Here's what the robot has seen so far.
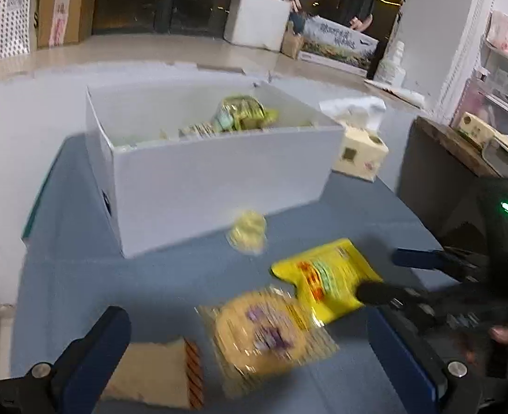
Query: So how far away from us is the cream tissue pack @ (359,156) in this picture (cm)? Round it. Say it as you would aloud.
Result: forty-eight centimetres
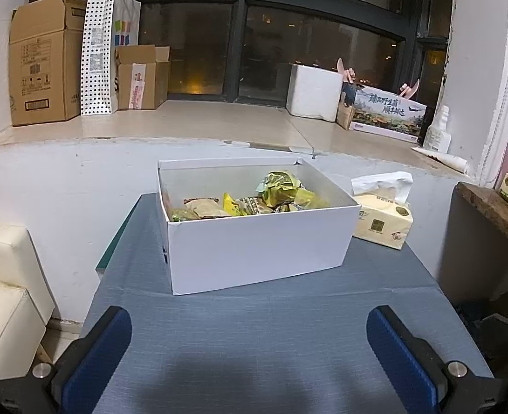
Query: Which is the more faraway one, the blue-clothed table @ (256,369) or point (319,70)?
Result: point (319,70)
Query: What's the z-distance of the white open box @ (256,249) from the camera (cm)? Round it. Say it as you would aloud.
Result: thirty-eight centimetres
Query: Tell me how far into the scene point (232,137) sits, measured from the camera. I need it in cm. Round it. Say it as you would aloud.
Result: sixty-three centimetres
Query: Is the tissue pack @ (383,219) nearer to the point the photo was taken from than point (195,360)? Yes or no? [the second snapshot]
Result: no
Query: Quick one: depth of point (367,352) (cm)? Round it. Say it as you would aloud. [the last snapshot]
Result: thirty-two centimetres
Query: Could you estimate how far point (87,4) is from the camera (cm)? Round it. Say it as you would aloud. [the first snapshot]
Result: fifty-six centimetres
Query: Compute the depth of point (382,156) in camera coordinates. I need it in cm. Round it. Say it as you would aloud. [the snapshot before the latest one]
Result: forty-seven centimetres
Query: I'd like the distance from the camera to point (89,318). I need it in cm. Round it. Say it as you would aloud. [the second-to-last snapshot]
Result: twenty centimetres
